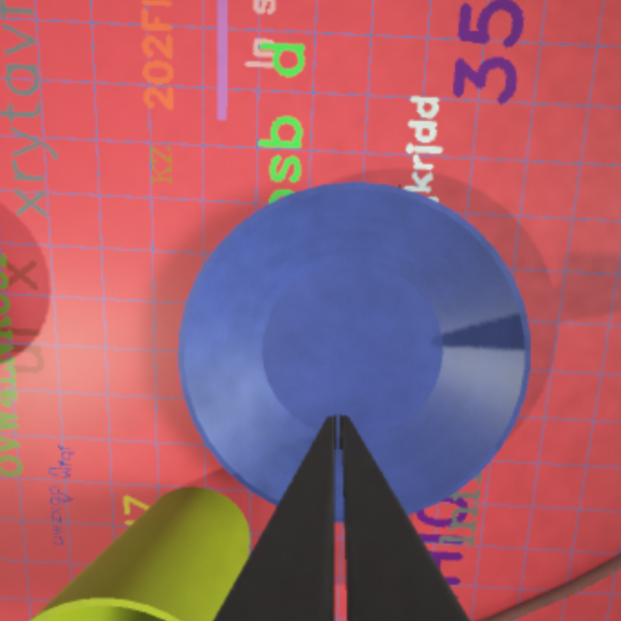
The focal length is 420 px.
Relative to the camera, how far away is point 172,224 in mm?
215

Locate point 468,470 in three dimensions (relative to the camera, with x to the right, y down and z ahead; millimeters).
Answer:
(80, 78, 201)

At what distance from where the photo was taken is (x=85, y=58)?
0.205 meters

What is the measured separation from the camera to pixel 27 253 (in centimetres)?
22.4

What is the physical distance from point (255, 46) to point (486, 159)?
12.3 cm

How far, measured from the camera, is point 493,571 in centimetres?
23.4

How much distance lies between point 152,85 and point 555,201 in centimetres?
20.4

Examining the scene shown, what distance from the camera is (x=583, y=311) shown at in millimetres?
205

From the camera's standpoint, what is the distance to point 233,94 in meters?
0.202

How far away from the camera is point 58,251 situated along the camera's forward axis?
0.729 ft

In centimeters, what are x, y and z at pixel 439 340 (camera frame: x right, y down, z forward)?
(6.8, 1.5, 21.0)

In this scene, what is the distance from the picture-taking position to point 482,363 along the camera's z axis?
20.1 cm

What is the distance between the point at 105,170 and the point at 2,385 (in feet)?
0.428
